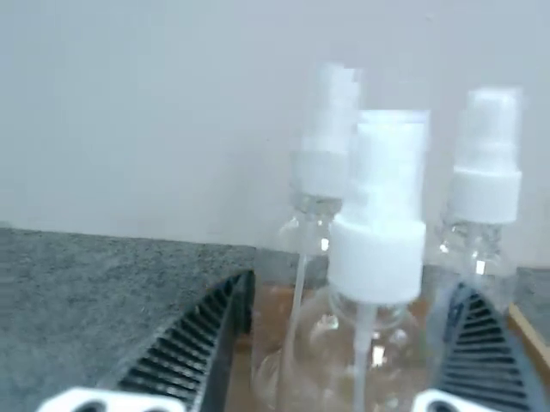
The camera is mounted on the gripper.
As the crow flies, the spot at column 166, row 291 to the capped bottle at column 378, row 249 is 20 centimetres.
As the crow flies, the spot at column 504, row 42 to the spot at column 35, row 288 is 33 centimetres.
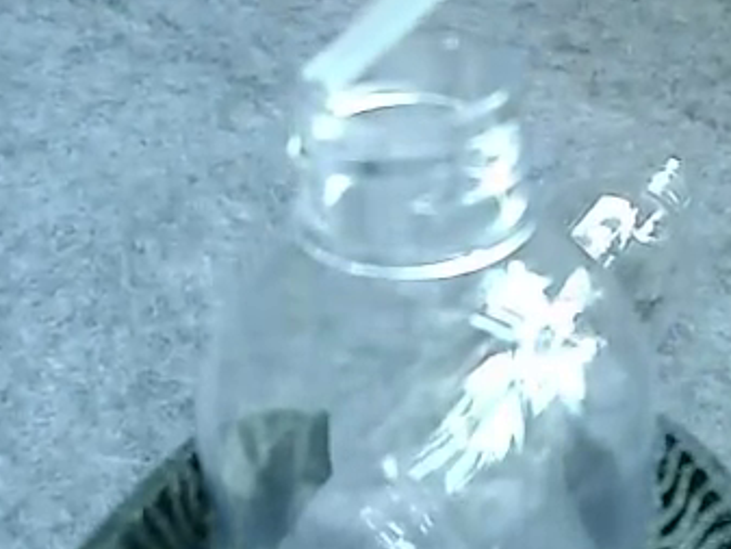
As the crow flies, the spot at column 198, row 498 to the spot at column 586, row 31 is 24 centimetres.
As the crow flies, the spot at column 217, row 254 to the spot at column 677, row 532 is 17 centimetres.
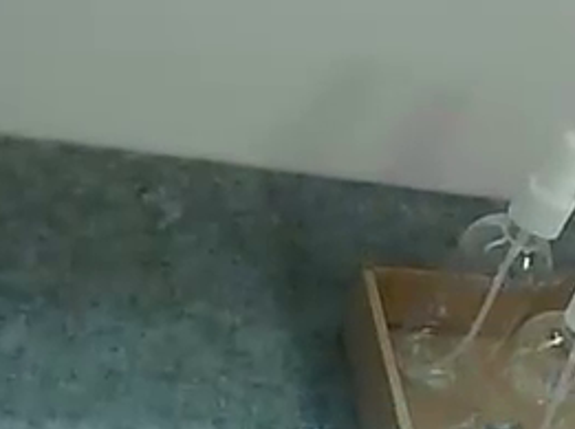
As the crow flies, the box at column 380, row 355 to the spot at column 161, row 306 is 10 centimetres.
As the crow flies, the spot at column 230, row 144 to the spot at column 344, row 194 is 7 centimetres.
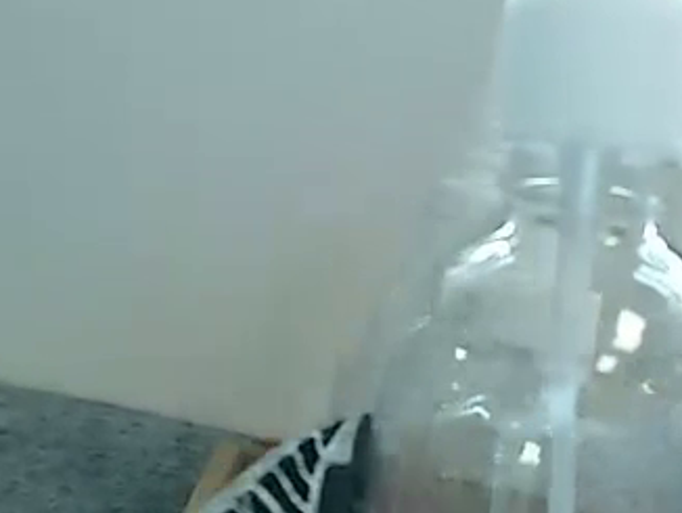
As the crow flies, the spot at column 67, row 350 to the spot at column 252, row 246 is 8 centimetres.
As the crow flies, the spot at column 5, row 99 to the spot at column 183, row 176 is 6 centimetres.
